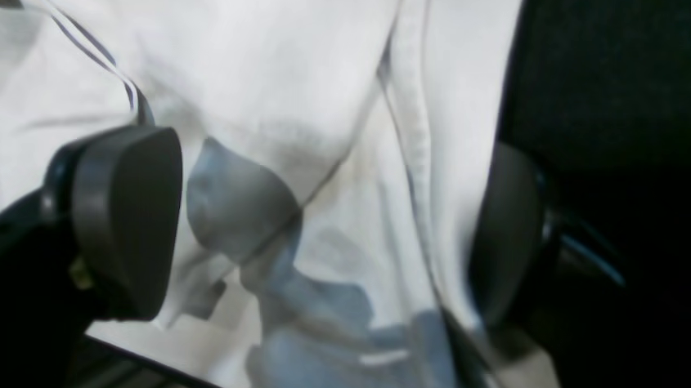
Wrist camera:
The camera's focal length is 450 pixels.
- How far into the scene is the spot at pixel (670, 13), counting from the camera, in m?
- Approx. 0.092 metres.
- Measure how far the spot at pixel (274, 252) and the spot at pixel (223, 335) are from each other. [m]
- Approx. 0.043 metres.
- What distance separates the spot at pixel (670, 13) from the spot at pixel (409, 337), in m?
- Approx. 0.092 metres.
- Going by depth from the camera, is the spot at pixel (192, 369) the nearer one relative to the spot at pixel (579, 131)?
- No.
